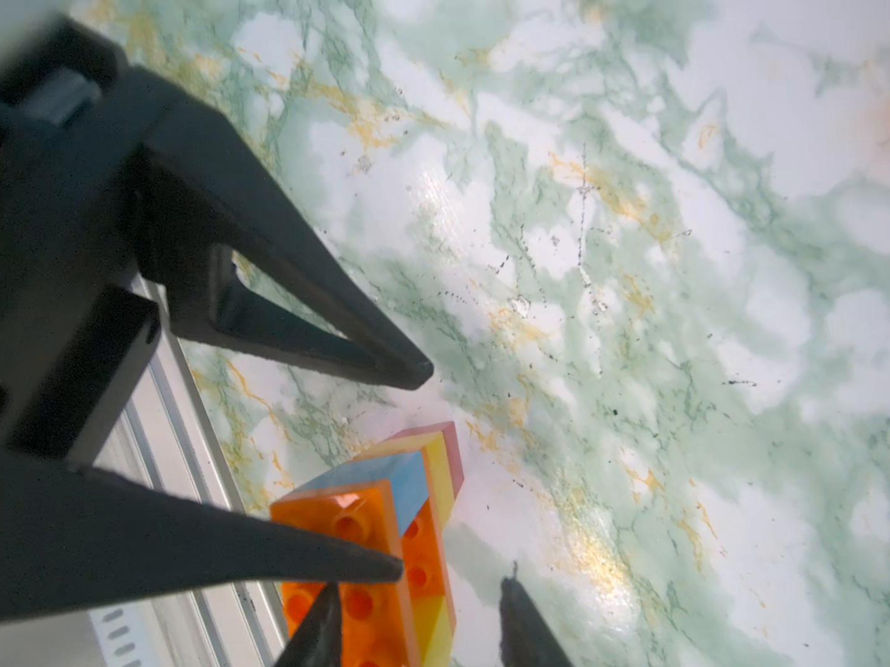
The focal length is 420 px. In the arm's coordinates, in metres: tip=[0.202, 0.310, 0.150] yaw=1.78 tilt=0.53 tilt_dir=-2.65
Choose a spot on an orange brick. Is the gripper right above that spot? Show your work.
Orange brick: pixel (376, 650)
Going straight down, the gripper lands at: (458, 483)
Error right in the image ≈ -0.014 m
Error up in the image ≈ -0.011 m
Image right, in the arm's axes = (cos(yaw), sin(yaw)) = (cos(1.78), sin(1.78)) = (-0.208, 0.978)
Image up, in the arm's axes = (-sin(yaw), cos(yaw)) = (-0.978, -0.208)
Move = error right * image right + error up * image up = -0.014 * (-0.208, 0.978) + (-0.011) * (-0.978, -0.208) = (0.014, -0.011) m
Goal = tip + move = (0.202, 0.310) + (0.014, -0.011) = (0.216, 0.299) m
Distance to move = sqrt(0.014^2 + (-0.011)^2) = 0.018 m
Lined up (within 0.02 m)? 0.018 < 0.02, so yes
